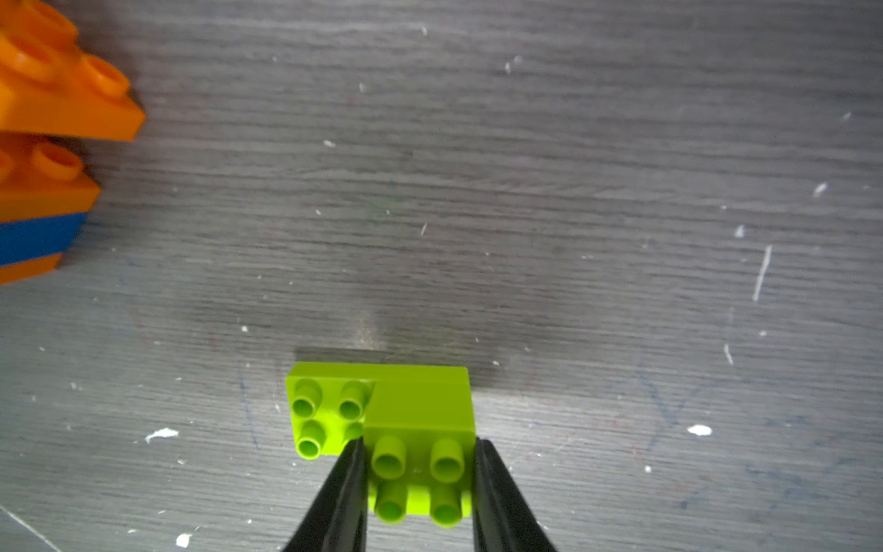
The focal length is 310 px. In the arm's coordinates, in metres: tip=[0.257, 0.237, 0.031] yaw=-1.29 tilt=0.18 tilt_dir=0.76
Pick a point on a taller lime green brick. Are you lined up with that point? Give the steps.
Taller lime green brick: at (421, 416)
Where the gripper would land: (432, 454)
Error right in the picture ≈ -0.003 m
Error up in the picture ≈ 0.016 m
Picture right, in the arm's axes = (cos(yaw), sin(yaw)) = (cos(-1.29), sin(-1.29)) = (0.277, -0.961)
Picture up, in the arm's axes = (-sin(yaw), cos(yaw)) = (0.961, 0.277)
Move = error right × picture right + error up × picture up = -0.003 × (0.277, -0.961) + 0.016 × (0.961, 0.277) = (0.015, 0.007) m
Goal = tip + move = (0.257, 0.237) + (0.015, 0.007) = (0.272, 0.244) m
Length of the move = √(0.015² + 0.007²) = 0.017 m
Lined up (within 0.02 m)? 0.017 < 0.02, so yes
